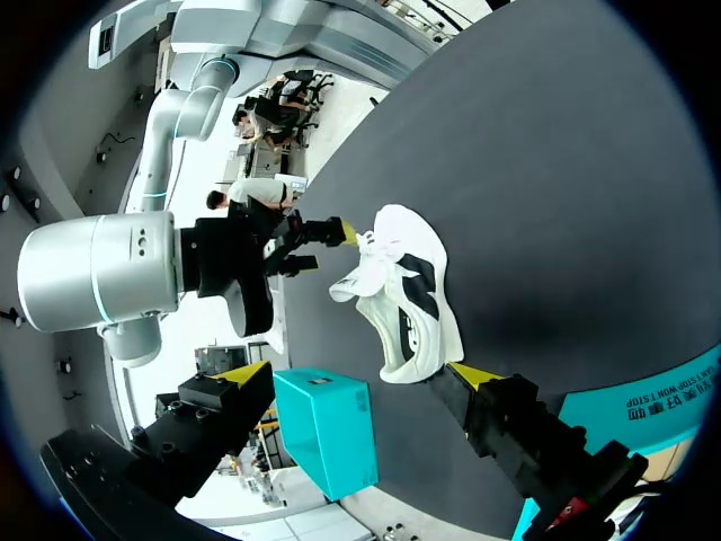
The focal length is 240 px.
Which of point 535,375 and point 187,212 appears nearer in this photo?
point 535,375

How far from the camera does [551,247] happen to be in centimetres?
21.4

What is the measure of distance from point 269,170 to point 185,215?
1.42 metres

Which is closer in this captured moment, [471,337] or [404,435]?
[471,337]

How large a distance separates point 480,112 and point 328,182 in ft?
1.69

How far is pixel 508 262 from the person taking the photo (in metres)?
0.27

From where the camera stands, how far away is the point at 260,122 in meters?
2.50

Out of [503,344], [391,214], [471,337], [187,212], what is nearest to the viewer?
[503,344]

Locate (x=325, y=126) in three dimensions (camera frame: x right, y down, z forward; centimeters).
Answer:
(-43.4, -193.4, 263.0)

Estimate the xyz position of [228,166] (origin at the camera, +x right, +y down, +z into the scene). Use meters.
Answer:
(-2.042, -1.722, 3.039)

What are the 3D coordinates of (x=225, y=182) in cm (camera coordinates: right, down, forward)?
(-196.5, -139.5, 293.7)

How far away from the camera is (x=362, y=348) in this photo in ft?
1.73

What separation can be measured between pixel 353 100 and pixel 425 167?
7.943 ft

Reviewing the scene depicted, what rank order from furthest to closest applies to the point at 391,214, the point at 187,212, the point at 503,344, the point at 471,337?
the point at 187,212 > the point at 391,214 > the point at 471,337 > the point at 503,344

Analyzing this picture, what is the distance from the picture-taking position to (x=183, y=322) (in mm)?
2404

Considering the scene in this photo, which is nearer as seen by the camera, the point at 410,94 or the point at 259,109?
the point at 410,94

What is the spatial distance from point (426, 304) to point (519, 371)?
0.529 feet

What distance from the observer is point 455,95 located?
0.31 m

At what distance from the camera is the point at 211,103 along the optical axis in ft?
1.17

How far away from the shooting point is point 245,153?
3046 mm

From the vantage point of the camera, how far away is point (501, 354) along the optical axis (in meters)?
0.26

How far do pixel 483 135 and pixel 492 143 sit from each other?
0.02m

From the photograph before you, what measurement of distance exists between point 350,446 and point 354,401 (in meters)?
0.11
